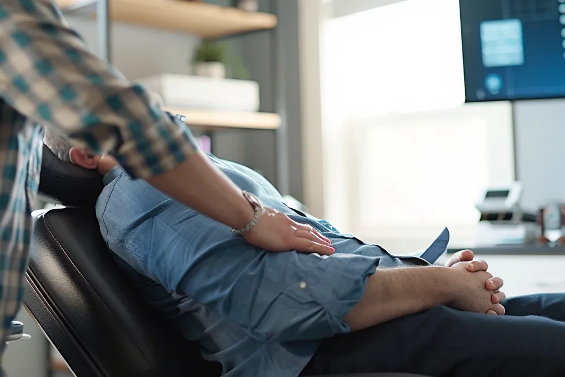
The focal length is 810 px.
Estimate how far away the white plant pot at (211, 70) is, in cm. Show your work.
Opposite edges: (194, 70), (225, 70)
Physical size ≈ 12.1 cm
Apparent size = 225 - 194 = 31 px
Depth = focal length × physical size / apparent size = 810 × 12.1 / 31 = 316.2 cm
